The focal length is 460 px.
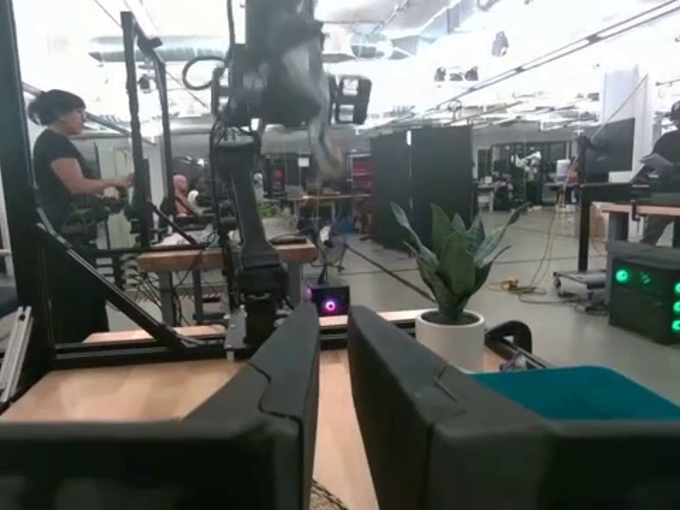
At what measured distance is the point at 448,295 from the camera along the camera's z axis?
2.173 ft

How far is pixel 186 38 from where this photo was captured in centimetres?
438.3

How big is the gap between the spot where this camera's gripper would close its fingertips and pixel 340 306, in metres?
2.80

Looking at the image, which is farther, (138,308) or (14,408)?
(138,308)

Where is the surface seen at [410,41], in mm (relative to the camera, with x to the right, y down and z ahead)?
(755, -2338, 5080)

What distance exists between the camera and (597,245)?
470.1 centimetres

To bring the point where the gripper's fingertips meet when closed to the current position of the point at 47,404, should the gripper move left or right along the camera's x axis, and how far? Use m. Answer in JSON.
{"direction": "left", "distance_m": 0.399}

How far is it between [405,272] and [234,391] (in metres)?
4.67

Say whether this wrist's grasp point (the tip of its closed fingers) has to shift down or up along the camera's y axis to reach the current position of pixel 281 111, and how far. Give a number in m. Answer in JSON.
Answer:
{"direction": "up", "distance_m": 0.177}

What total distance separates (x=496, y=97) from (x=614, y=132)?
133.9 centimetres

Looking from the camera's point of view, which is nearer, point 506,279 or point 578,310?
point 578,310

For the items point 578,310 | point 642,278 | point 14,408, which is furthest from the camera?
point 578,310

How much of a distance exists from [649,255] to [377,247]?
2.72 metres

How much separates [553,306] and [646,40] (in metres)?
2.90

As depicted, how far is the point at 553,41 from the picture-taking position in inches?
197.19

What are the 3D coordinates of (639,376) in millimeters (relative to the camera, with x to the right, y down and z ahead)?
(1643, 669, 2686)

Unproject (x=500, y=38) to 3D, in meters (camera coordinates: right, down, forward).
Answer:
(1.695, -2.300, 5.011)

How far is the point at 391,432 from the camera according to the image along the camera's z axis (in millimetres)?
80

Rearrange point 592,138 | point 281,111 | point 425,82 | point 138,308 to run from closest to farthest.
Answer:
point 281,111 → point 138,308 → point 592,138 → point 425,82

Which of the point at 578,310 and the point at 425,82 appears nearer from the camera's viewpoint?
the point at 578,310

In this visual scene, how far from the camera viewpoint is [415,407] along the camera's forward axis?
6.7cm

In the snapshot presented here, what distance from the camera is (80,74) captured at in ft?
13.97

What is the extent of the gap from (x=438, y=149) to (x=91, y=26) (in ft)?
12.13

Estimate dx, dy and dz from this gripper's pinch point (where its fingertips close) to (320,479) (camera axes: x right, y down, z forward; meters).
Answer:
(-0.019, 0.195, 0.324)

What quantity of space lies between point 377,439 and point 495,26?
228.07 inches

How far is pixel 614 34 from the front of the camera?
4.84 meters

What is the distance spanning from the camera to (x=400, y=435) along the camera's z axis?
76 mm
